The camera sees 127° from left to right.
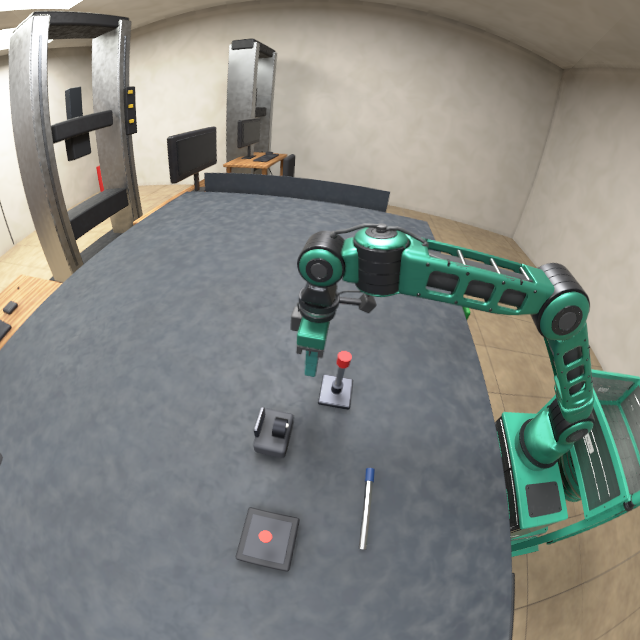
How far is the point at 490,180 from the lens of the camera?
386.1cm

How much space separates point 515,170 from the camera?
3617 mm

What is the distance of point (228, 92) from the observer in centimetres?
266.4

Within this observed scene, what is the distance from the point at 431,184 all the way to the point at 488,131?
4.564ft

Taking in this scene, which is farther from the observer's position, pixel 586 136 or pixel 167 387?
pixel 586 136

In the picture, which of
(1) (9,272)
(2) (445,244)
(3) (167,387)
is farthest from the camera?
(1) (9,272)

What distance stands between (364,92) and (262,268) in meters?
4.043

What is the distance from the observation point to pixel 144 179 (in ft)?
15.412

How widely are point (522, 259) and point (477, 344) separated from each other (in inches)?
108.03

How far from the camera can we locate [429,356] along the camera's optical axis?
0.832m

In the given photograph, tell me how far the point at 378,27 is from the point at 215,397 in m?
4.987

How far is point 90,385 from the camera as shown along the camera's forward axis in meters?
0.611

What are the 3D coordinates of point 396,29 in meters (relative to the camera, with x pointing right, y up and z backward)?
(1.117, 4.241, -2.560)

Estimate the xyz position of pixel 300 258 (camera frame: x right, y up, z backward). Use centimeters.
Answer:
(-2.8, 8.9, -41.1)

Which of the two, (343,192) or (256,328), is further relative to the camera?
(343,192)

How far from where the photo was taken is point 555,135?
2832 mm

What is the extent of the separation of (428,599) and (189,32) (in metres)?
6.342

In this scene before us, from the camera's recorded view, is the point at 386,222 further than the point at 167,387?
Yes

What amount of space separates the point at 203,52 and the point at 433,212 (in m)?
4.885

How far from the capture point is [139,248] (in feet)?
3.807

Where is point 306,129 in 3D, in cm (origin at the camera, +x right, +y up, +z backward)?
(-21.5, 302.9, -389.1)

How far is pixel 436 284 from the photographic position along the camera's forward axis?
0.393 meters

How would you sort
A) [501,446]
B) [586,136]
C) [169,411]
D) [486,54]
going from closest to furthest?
[169,411], [501,446], [586,136], [486,54]
